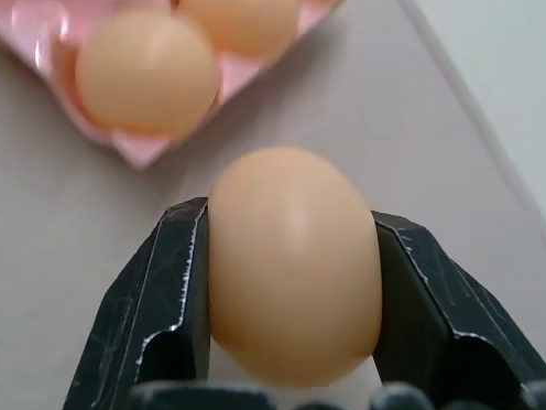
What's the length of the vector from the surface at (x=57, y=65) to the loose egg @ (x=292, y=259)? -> Somewhere around 9 cm.
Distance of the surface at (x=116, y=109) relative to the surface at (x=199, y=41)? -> Just about 4 cm.
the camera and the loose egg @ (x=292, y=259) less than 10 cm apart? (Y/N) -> Y.
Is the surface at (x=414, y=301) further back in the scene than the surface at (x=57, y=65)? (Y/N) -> N.
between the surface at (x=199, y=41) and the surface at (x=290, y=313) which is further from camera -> The surface at (x=199, y=41) is more distant.
